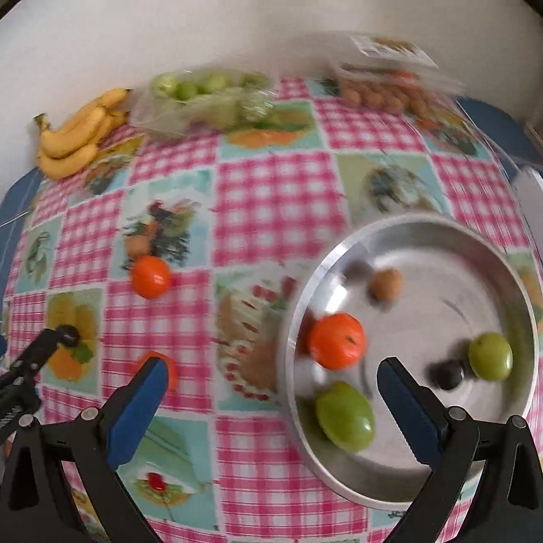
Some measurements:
[request] What gripper opening do I need for the orange mandarin, in centimeters?
[reply] 4 cm.
[request] Tell me the distance from the viewpoint to the metal dish. Measure in centimeters.
[reply] 18 cm.
[request] What's the camera's distance to the small brown fruit at (x=385, y=284), in centimeters?
[reply] 18 cm.
[request] If you stretched a string from the dark cherry-like fruit at (x=448, y=374) straight to the green fruit at (x=346, y=416), how long would it be, in centimeters?
[reply] 9 cm.
[request] How far is the worktop at (x=272, y=201) to the orange mandarin at (x=336, y=341), in centimeters?
[reply] 14 cm.
